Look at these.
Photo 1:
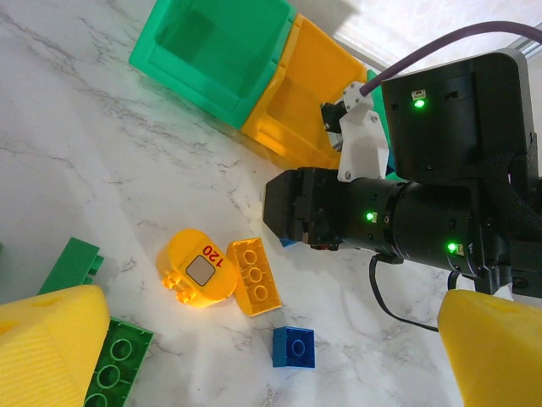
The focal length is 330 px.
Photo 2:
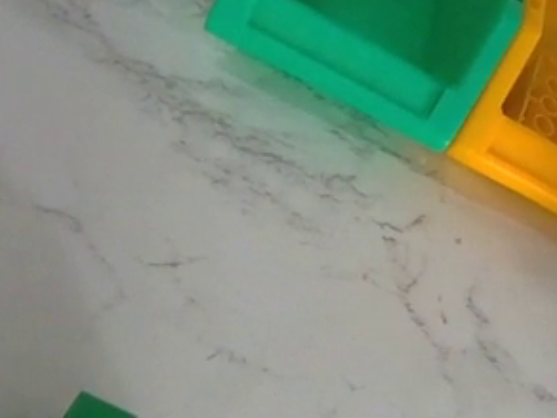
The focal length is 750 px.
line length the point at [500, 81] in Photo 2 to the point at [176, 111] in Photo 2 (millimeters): 144
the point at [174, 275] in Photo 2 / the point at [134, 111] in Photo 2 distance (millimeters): 74
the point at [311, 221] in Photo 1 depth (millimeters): 253
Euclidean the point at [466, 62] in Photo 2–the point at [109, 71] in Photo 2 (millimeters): 157
